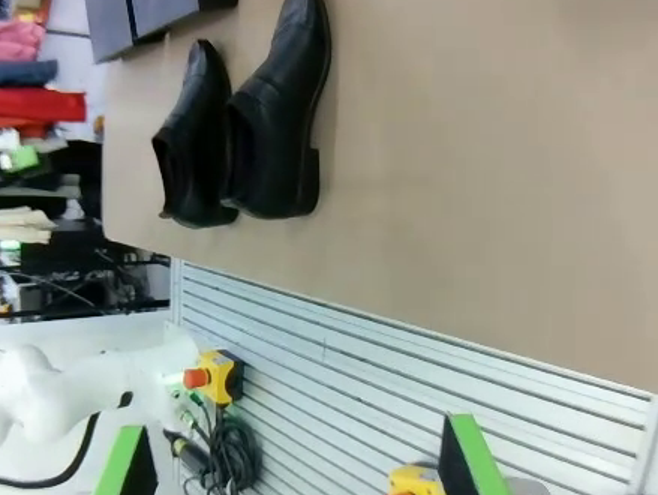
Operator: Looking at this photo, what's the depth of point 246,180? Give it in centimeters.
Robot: Roughly 56.2 centimeters from the viewpoint.
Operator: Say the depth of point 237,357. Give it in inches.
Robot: I'd say 39.0 inches.
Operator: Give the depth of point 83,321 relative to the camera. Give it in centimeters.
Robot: 130.9 centimeters, roughly.
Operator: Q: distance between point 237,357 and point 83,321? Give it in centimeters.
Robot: I get 56.7 centimeters.
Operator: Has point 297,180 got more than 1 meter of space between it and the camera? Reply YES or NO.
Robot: NO.
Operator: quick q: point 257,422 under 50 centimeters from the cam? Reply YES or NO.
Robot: NO.
